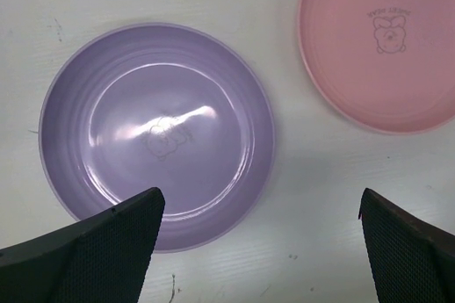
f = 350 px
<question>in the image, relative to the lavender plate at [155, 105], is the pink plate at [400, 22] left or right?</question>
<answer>right</answer>
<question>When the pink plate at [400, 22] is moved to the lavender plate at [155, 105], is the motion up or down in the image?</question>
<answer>down</answer>
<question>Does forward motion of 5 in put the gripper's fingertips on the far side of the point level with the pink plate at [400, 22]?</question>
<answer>no</answer>
